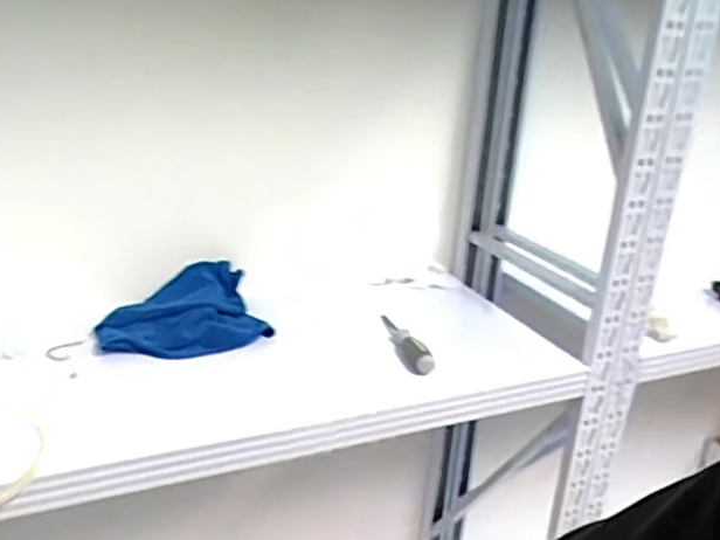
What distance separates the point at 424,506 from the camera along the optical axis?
151.4 centimetres

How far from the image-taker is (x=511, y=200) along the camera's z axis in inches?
56.14

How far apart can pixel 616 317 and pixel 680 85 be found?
1.101 ft

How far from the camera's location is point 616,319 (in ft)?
3.426

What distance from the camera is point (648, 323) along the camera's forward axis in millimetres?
1101

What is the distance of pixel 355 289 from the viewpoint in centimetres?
124.5

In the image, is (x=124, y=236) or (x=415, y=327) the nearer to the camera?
(x=124, y=236)

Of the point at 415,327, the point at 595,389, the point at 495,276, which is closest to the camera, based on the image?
the point at 595,389

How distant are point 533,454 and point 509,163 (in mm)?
542

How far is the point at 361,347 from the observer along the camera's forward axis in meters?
1.273

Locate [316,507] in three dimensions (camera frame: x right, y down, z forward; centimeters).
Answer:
(-9.3, 50.2, 146.1)

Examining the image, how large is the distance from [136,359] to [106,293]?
10.63 inches

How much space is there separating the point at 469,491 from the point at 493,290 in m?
0.438

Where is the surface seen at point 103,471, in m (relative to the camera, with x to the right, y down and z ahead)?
(-0.294, 0.231, 0.788)

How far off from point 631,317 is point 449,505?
2.195 feet

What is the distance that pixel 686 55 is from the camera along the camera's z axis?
0.926 m

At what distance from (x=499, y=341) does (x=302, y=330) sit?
35.0cm

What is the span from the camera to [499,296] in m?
1.435

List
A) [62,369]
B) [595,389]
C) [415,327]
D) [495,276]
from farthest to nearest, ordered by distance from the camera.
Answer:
[495,276], [415,327], [595,389], [62,369]

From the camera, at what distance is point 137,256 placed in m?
1.141

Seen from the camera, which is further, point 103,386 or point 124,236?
point 124,236

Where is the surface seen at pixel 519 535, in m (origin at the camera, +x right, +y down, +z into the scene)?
(0.352, 0.588, 1.544)

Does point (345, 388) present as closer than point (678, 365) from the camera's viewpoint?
No
